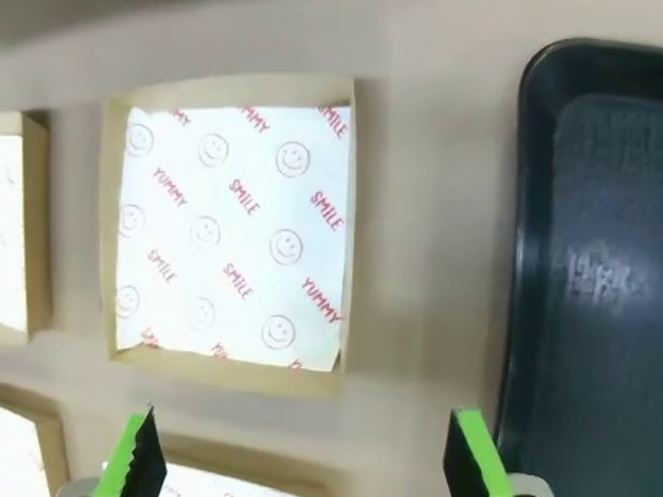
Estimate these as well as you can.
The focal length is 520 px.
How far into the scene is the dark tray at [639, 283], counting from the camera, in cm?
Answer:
22
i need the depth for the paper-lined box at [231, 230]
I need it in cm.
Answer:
27
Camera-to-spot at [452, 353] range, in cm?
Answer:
25
